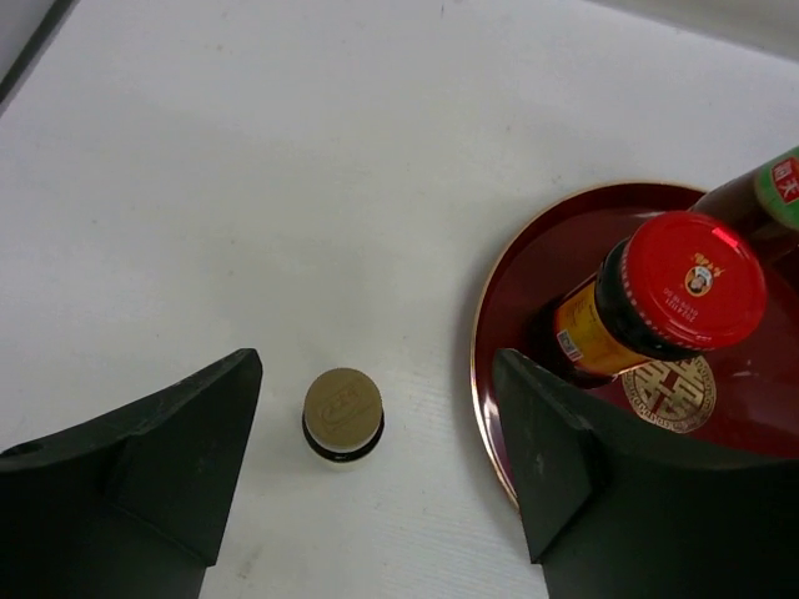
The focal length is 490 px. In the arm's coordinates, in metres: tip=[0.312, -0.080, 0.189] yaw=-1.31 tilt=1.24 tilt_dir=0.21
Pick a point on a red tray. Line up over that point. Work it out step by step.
Red tray: at (506, 300)
Where the gripper would land: (364, 385)
Error right in the image ≈ 0.112 m
Error up in the image ≈ 0.090 m
Image right, in the arm's axes = (cos(yaw), sin(yaw)) = (cos(-1.31), sin(-1.31)) = (0.258, -0.966)
Image up, in the arm's axes = (-sin(yaw), cos(yaw)) = (0.966, 0.258)
Move = error right * image right + error up * image up = 0.112 * (0.258, -0.966) + 0.090 * (0.966, 0.258) = (0.116, -0.085) m
Target = tip + move = (0.312, -0.080) + (0.116, -0.085) = (0.428, -0.165) m
Length of the move = sqrt(0.116^2 + (-0.085)^2) = 0.144 m
Already lined up (within 0.02 m)? 0.144 >= 0.02, so no
